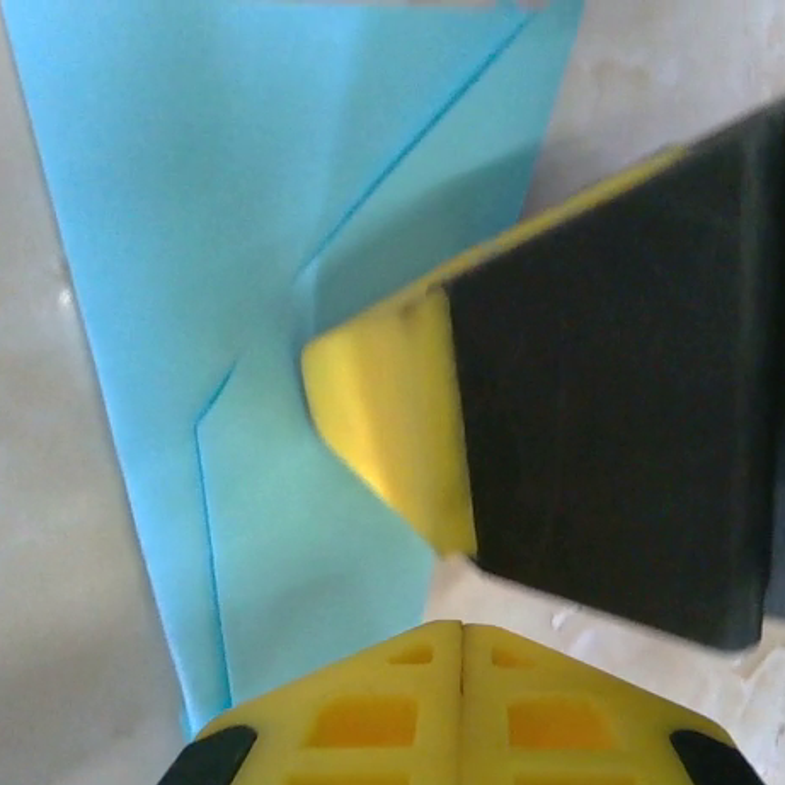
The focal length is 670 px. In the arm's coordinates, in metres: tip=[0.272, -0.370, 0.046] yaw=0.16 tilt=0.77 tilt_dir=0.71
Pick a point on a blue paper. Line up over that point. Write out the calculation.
Blue paper: at (261, 166)
Spot straight below the gripper: (354, 600)
Offset right in the image ≈ -0.016 m
Offset up in the image ≈ 0.070 m
Image right, in the arm's axes = (cos(yaw), sin(yaw)) = (cos(0.16), sin(0.16)) = (0.987, 0.159)
Image up, in the arm's axes = (-sin(yaw), cos(yaw)) = (-0.159, 0.987)
Move = offset right * image right + offset up * image up = -0.016 * (0.987, 0.159) + 0.070 * (-0.159, 0.987) = (-0.027, 0.067) m
New position = tip + move = (0.272, -0.370) + (-0.027, 0.067) = (0.245, -0.303) m
Distance to move = sqrt((-0.027)^2 + 0.067^2) = 0.072 m
Lined up to begin with (within 0.02 m)? 0.072 >= 0.02, so no
